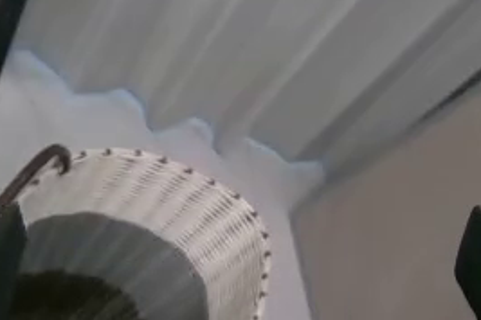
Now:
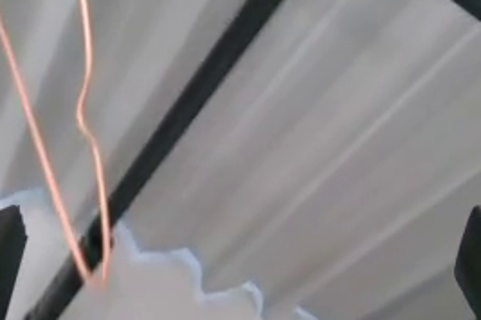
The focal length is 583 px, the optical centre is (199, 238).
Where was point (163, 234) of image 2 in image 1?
[93, 69]
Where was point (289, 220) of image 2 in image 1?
[230, 24]
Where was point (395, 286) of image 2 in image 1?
[347, 93]
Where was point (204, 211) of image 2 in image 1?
[137, 28]
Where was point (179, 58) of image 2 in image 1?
out of view
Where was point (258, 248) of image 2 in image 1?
[201, 68]
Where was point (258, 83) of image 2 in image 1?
out of view
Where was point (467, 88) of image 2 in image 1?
out of view
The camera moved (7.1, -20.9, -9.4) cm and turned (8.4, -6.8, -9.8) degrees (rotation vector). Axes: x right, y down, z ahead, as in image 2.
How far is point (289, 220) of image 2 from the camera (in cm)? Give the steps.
In image 1: (230, 24)
Lens distortion: small
Without the rotation = (230, 24) rotated by (-8.4, 6.8, 9.8) degrees = (325, 128)
Parallax in y = 128 - 220 = -92 px
Pixels from centre = 128 - 238 = -110 px
Depth = (focal length × move down - pixels from centre × move ahead) / parallax = (583 × (-20.9) - (-110) × (-9.4)) / (-92) = (-12184.7 - 1034) / (-92) = -13218.7 / (-92) = 143.7 cm
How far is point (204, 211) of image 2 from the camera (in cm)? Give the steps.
In image 1: (137, 28)
Lens distortion: small
Without the rotation = (137, 28) rotated by (-8.4, 6.8, 9.8) degrees = (235, 119)
Parallax in y = 119 - 211 = -92 px
Pixels from centre = 119 - 238 = -119 px
Depth = (focal length × move down - pixels from centre × move ahead) / parallax = (583 × (-20.9) - (-119) × (-9.4)) / (-92) = (-12184.7 - 1118.6) / (-92) = -13303.3 / (-92) = 144.6 cm
